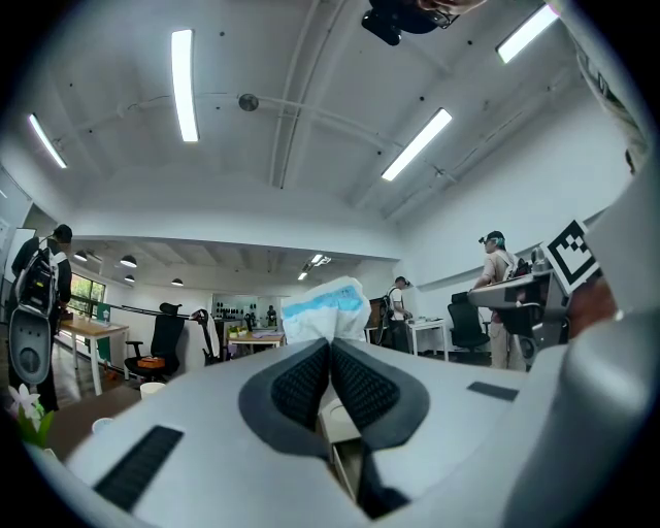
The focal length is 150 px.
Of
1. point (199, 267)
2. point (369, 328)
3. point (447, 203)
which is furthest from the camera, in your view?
point (199, 267)

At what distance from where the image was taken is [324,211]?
2.94 meters

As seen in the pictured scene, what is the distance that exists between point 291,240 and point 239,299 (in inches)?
136.65

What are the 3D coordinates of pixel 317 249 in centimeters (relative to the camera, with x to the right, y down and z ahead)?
(-19.9, -25.5, 264.3)

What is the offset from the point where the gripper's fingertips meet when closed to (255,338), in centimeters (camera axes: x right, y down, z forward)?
(-108.0, 104.3, 191.1)

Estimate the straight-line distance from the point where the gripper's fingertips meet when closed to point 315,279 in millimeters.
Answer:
5772

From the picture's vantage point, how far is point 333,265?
585.4 centimetres

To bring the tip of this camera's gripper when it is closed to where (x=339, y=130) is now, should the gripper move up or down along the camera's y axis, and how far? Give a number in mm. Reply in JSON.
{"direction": "up", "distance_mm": 1994}

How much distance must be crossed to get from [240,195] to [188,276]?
4.03m

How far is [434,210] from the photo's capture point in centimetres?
268.1

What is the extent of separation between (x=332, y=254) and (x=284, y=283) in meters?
3.11

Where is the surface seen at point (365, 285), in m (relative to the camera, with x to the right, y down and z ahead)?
(1.185, 0.685, 4.896)

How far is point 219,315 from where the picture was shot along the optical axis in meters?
4.21

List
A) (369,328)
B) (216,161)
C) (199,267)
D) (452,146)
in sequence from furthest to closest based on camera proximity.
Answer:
(199,267) > (369,328) > (216,161) > (452,146)

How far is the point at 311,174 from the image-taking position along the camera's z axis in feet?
8.60

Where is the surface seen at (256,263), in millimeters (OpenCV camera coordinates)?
(-2438, -14, 4955)

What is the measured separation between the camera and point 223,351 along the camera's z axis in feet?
5.46

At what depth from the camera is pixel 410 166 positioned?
2294 millimetres

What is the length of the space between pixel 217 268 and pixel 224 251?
33.79 inches

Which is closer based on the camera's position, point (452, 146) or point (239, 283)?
point (452, 146)

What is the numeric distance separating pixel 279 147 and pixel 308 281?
14.535 ft

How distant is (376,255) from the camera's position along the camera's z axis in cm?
310.5

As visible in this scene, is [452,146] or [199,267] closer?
[452,146]

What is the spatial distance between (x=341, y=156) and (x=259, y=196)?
1.58m

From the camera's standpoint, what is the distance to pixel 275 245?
2385mm

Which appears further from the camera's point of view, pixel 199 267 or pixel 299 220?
pixel 199 267

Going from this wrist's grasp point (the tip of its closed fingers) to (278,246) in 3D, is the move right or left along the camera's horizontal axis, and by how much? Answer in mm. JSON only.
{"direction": "left", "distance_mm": 801}
